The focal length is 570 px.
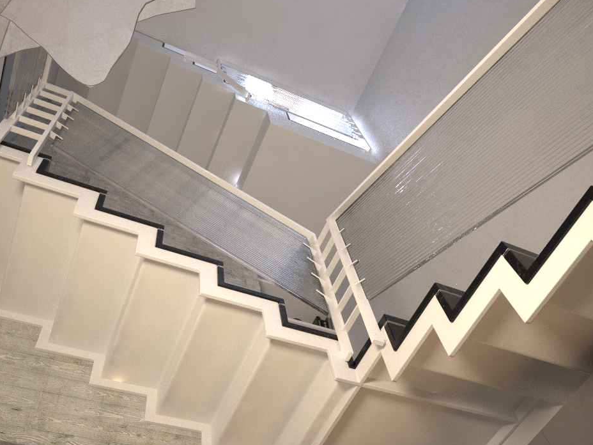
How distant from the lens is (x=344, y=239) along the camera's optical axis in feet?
9.22

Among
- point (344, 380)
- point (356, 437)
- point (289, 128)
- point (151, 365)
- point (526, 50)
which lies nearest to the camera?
point (526, 50)

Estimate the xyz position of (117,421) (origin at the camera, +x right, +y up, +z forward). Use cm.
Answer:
(-86, -96, 269)

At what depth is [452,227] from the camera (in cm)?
197

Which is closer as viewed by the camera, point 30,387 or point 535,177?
point 535,177

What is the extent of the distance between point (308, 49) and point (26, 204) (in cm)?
364

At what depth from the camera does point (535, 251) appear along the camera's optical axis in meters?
2.91

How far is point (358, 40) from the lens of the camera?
18.7 feet

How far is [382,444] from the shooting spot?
263 cm

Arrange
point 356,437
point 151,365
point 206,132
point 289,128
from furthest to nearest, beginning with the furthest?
point 206,132
point 289,128
point 151,365
point 356,437

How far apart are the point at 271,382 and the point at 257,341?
0.20m

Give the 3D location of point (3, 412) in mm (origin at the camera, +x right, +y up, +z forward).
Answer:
(-1302, -845, 2483)

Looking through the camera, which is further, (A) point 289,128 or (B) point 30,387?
(A) point 289,128

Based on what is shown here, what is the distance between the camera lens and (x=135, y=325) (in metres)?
2.72

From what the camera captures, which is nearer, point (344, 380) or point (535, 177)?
point (535, 177)

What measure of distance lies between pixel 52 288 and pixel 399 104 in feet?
10.8

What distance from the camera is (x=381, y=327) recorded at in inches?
90.8

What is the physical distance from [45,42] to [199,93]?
171 inches

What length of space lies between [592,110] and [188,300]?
187 centimetres

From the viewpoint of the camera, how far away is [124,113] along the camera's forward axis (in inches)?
210

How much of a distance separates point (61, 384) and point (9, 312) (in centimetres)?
54

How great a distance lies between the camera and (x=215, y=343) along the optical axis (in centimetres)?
262

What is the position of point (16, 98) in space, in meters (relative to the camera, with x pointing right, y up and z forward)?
(-1.38, 0.61, 2.85)
